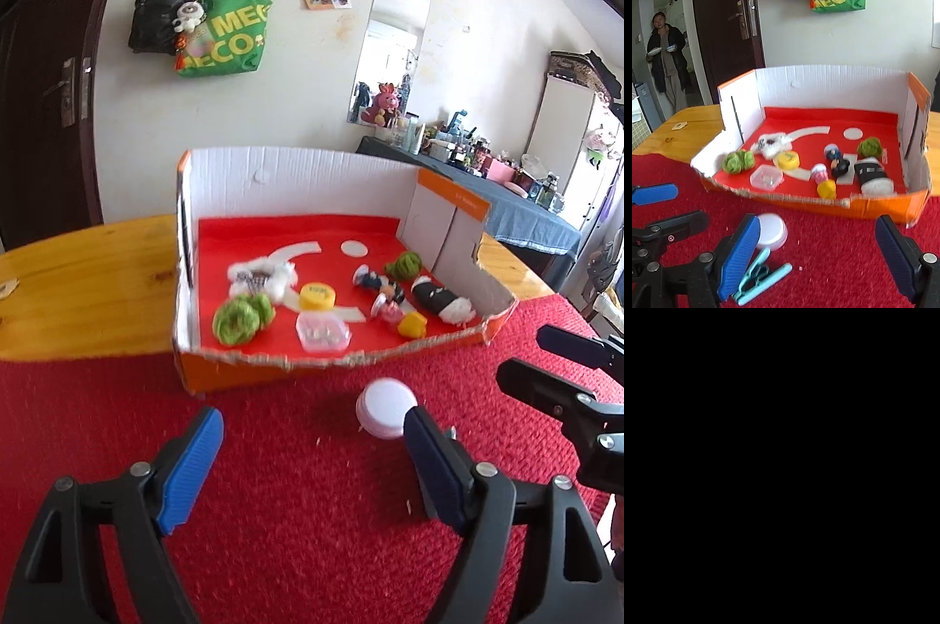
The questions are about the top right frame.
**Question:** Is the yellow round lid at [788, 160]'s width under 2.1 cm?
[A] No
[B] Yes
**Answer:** [A]

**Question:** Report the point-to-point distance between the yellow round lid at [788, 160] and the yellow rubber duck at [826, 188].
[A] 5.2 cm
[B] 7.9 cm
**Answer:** [B]

